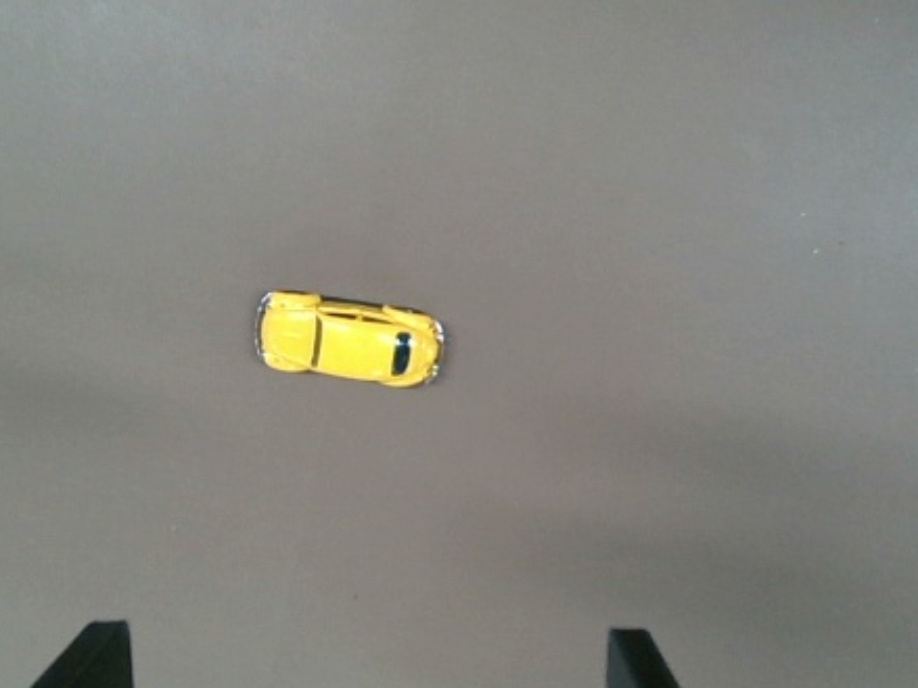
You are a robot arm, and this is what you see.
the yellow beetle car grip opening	4.5 cm
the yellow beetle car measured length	11.1 cm
